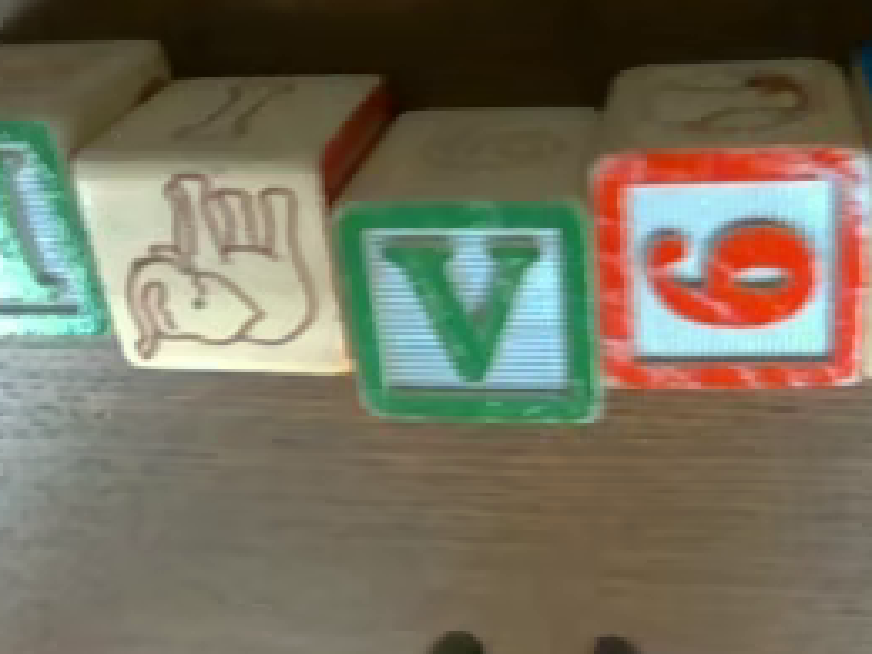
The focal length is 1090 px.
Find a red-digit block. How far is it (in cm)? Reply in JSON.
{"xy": [729, 172], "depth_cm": 11.4}
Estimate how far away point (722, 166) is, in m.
0.11
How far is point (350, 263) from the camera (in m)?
0.13
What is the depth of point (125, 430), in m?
0.18
